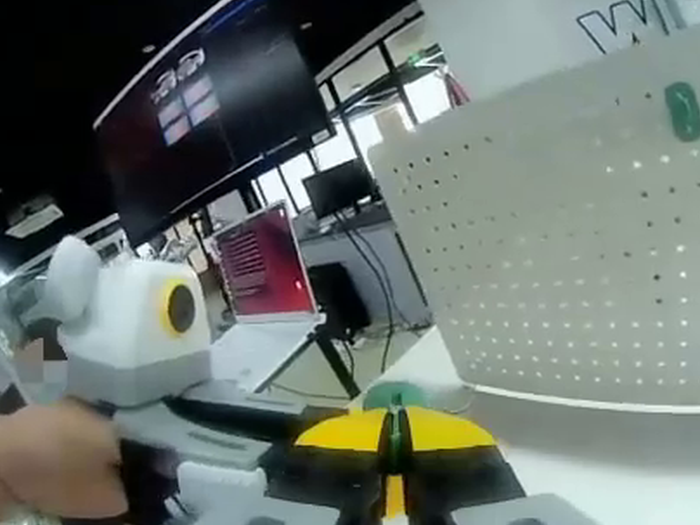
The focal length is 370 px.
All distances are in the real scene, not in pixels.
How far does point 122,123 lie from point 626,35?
2742 mm

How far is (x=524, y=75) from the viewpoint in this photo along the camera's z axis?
2.156 meters

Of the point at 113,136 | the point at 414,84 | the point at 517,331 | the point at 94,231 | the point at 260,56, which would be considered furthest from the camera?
the point at 94,231

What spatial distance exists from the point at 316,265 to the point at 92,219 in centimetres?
411.5

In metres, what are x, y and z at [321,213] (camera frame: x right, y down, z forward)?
(-0.226, -0.378, 2.862)

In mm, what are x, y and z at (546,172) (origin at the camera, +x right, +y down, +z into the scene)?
(170, -77, 278)

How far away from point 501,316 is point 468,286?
5.3 cm

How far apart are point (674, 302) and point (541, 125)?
7.97 inches

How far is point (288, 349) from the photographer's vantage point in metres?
0.671

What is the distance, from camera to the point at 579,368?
0.341 metres

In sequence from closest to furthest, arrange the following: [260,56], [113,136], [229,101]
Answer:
[260,56] < [229,101] < [113,136]

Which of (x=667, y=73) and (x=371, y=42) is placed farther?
(x=371, y=42)

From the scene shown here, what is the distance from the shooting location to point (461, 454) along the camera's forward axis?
75mm

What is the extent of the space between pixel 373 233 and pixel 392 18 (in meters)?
2.535

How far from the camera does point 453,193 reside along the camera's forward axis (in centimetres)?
36.7

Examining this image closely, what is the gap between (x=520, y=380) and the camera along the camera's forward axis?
1.381ft

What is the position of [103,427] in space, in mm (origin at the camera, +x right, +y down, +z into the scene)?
(-116, 77, 129)

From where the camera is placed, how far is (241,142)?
24.29 inches

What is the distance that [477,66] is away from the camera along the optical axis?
2348 mm

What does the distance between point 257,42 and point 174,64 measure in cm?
21.0

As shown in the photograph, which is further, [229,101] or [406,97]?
[406,97]

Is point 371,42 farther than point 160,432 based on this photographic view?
Yes

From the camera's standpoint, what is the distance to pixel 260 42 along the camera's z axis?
54.1cm
